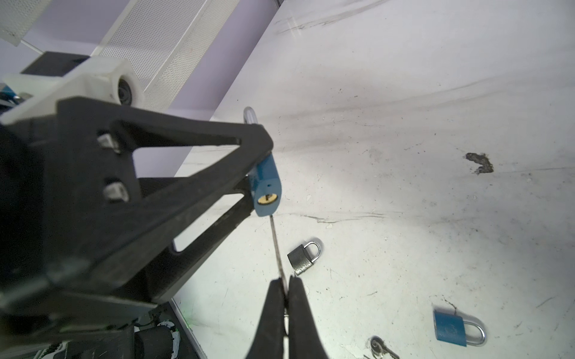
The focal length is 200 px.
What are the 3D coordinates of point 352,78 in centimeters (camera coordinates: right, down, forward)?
(12.9, -16.8, 37.8)

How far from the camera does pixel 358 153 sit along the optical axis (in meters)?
0.325

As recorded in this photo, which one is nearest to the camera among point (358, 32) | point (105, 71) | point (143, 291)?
point (143, 291)

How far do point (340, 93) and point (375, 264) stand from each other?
10.98 inches

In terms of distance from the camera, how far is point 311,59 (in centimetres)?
44.1

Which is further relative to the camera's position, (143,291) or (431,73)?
(431,73)

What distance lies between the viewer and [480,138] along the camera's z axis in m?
0.262

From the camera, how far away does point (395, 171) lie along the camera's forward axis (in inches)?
11.50

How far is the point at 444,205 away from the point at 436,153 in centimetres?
6.9

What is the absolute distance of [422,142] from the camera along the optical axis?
0.290 m

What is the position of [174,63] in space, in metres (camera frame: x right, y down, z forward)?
(-0.182, -0.171, 0.335)

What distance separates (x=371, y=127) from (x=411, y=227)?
0.154 m

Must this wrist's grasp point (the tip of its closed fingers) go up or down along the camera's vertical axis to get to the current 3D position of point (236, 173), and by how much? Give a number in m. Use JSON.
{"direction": "up", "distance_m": 0.051}

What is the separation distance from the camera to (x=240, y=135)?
96 millimetres

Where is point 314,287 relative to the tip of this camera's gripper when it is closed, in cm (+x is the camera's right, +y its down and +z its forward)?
(4.4, 10.2, 19.3)

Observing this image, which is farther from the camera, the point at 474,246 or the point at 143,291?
the point at 474,246

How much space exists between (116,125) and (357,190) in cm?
29.2

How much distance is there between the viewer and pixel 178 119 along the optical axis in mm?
90

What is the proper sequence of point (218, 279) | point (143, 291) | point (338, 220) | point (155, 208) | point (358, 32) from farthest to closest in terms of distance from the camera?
point (358, 32) → point (218, 279) → point (338, 220) → point (143, 291) → point (155, 208)

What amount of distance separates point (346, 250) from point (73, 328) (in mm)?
274

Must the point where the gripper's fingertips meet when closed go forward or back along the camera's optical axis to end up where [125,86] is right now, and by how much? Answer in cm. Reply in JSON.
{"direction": "forward", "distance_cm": 3.8}

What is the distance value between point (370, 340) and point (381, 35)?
1.513ft

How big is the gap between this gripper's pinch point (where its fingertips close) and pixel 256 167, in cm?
5.5

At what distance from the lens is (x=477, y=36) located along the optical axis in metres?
0.306

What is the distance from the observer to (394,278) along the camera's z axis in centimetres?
25.1

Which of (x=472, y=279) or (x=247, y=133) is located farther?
(x=472, y=279)

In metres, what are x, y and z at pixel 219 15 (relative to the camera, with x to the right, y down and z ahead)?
(-0.117, -0.272, 0.369)
